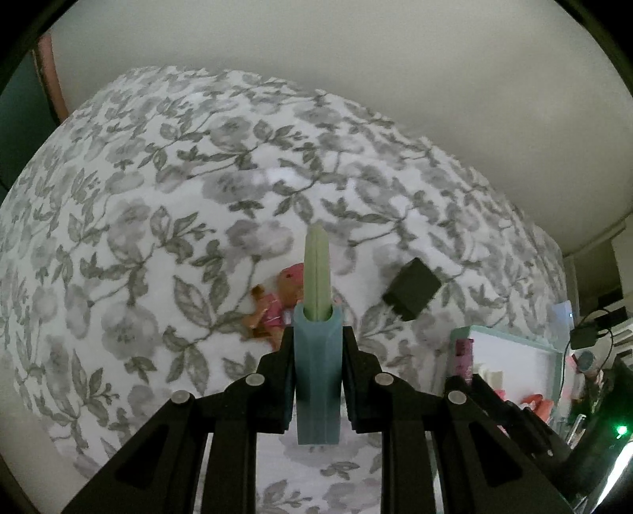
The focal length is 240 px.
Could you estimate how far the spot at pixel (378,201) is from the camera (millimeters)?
270 mm.

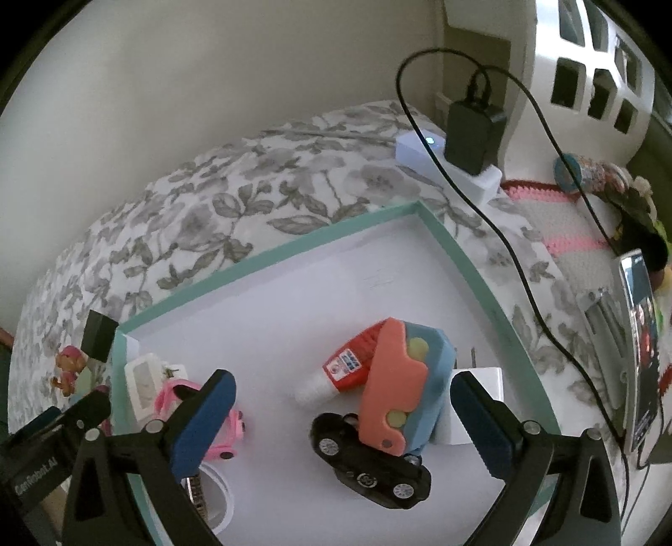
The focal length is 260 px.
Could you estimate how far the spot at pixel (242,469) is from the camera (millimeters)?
131 mm.

